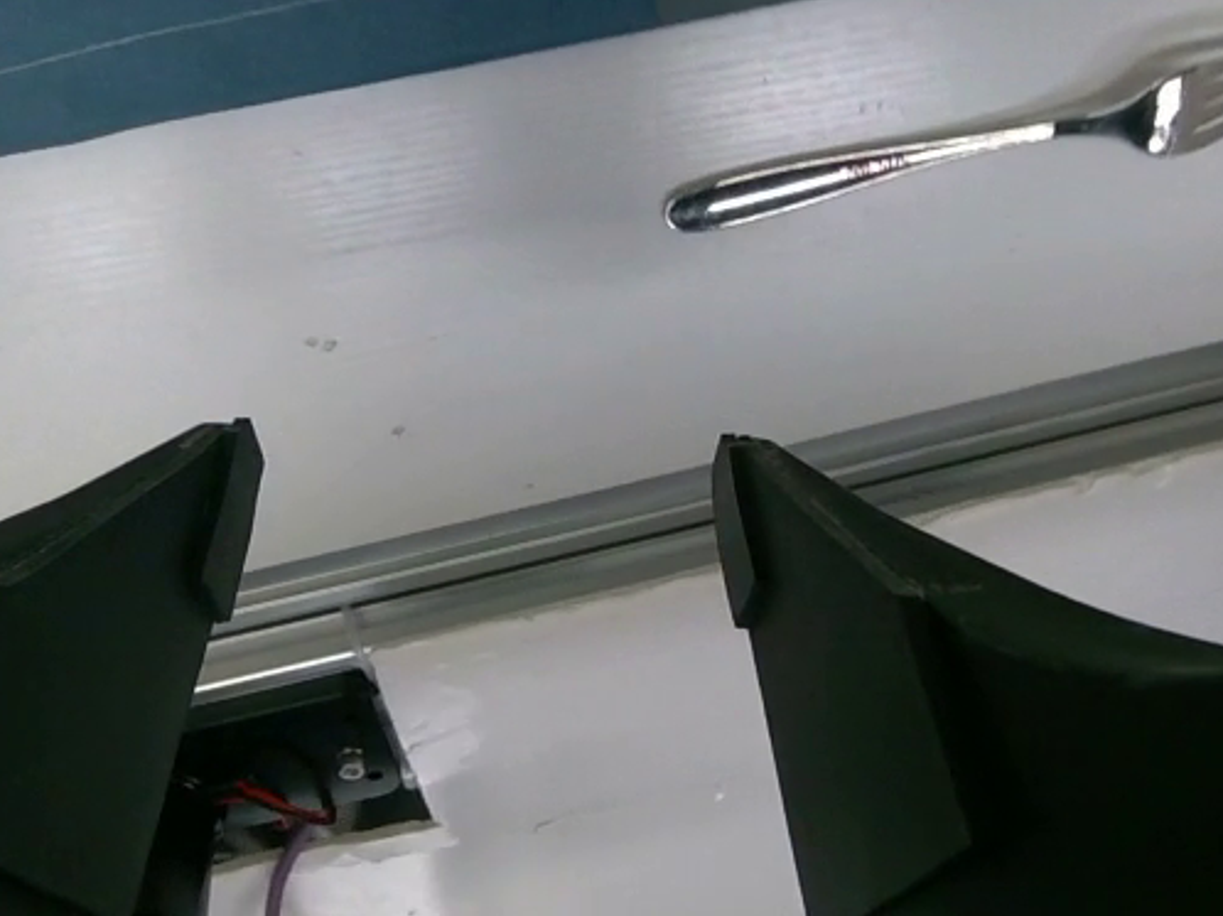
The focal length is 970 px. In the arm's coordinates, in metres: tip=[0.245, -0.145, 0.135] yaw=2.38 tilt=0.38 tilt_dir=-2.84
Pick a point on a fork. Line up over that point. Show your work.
Fork: pixel (1192, 92)
Spot straight below the gripper: (409, 162)
Offset right in the picture: about 0.226 m
Offset up in the picture: about 0.011 m
Picture right, in the arm's axes = (cos(yaw), sin(yaw)) = (cos(2.38), sin(2.38)) = (-0.724, 0.690)
Picture up, in the arm's axes = (-sin(yaw), cos(yaw)) = (-0.690, -0.724)
Move = offset right * picture right + offset up * picture up = 0.226 * (-0.724, 0.690) + 0.011 * (-0.690, -0.724) = (-0.171, 0.148) m
Target = tip + move = (0.245, -0.145) + (-0.171, 0.148) = (0.074, 0.003) m
Length of the move = sqrt((-0.171)^2 + 0.148^2) = 0.226 m
Lined up before the move (within 0.02 m)? 0.226 >= 0.02, so no
